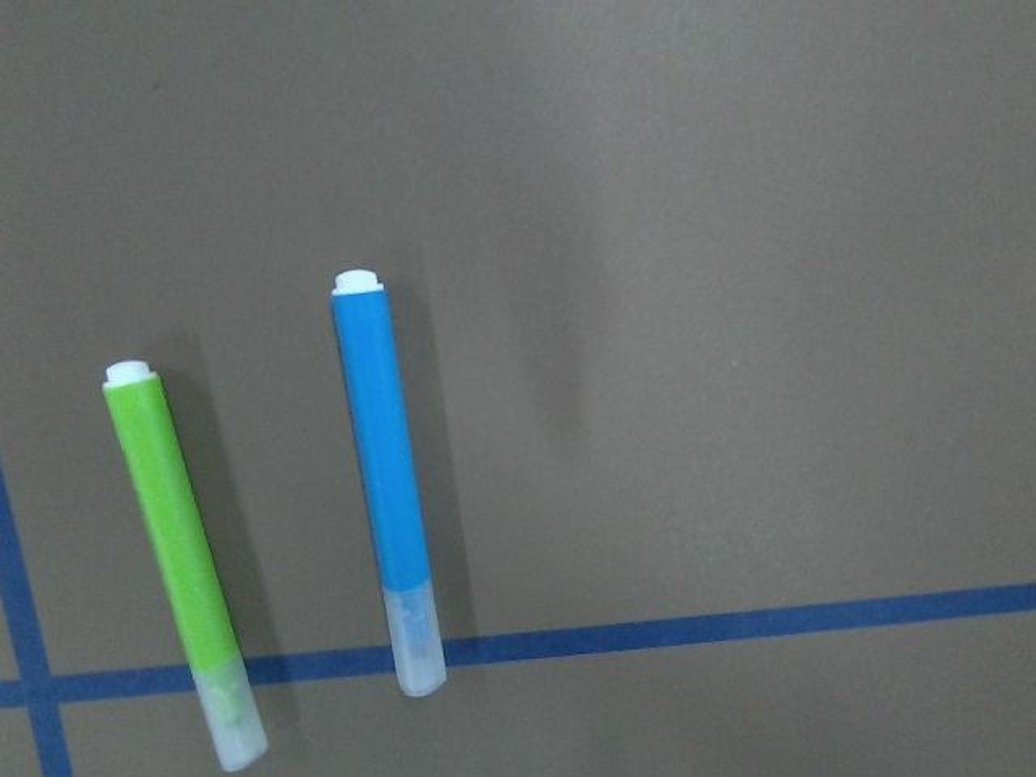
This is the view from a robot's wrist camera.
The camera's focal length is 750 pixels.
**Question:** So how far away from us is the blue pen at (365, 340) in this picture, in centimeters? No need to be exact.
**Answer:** Approximately 22 cm.

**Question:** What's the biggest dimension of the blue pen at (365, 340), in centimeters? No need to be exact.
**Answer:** Approximately 13 cm.

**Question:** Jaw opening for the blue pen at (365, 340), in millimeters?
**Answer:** Approximately 15 mm.

